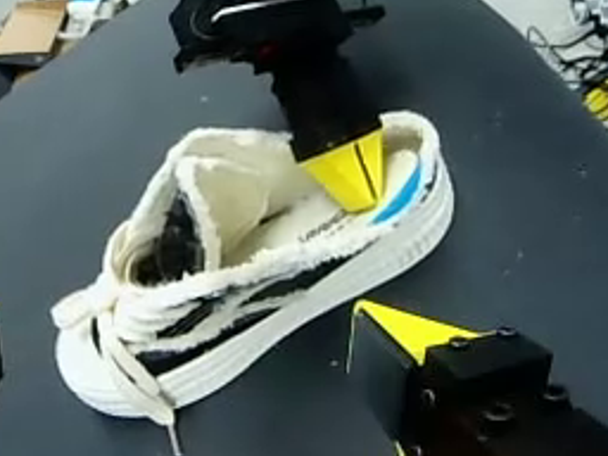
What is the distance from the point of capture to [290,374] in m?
0.272

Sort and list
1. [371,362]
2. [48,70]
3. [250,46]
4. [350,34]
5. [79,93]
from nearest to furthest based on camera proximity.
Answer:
[371,362]
[250,46]
[350,34]
[79,93]
[48,70]

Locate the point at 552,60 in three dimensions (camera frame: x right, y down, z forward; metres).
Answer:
(0.706, -0.408, 1.210)

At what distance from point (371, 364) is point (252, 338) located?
0.173m

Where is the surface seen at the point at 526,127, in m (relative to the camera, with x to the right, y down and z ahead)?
(0.140, -0.055, 0.287)

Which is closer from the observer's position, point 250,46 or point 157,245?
point 250,46

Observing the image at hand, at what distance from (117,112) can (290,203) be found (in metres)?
0.297

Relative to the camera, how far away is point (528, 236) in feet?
0.838

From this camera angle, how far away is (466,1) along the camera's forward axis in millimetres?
361

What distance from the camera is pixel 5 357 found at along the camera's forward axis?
1.196 feet

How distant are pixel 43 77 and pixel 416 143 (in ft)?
2.031

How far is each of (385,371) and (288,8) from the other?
7.68 inches

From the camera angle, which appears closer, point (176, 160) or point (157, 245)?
point (176, 160)

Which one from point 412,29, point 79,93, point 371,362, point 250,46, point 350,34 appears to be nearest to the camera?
point 371,362

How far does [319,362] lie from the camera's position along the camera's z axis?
27.0 centimetres

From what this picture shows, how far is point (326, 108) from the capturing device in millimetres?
254

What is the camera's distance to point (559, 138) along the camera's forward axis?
0.273m

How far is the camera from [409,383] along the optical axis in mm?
90

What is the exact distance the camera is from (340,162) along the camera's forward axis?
9.92 inches

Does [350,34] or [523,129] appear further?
[523,129]

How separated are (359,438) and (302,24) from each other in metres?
0.209

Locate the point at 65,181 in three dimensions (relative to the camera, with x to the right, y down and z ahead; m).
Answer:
(-0.240, -0.043, 0.467)

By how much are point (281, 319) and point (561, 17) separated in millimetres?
1414
